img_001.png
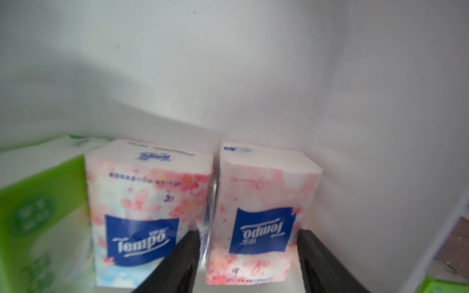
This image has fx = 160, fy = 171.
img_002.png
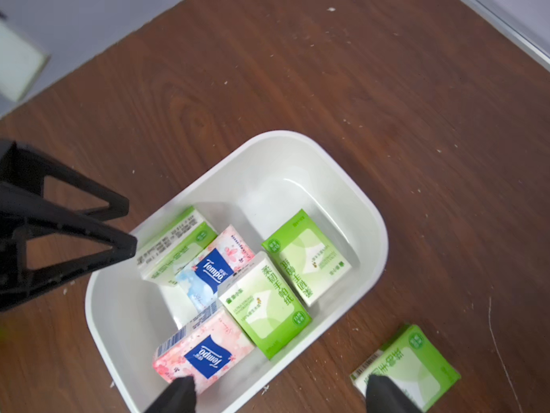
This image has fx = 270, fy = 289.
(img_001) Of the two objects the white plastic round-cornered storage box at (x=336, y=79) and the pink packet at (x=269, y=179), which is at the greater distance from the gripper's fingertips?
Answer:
the white plastic round-cornered storage box
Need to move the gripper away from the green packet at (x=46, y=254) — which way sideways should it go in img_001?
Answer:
right
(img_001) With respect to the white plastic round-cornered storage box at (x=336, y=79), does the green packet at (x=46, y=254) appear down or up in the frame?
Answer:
down
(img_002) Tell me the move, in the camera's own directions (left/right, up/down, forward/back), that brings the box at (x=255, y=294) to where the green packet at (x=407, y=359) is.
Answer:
5in right, 2in down, 0in back
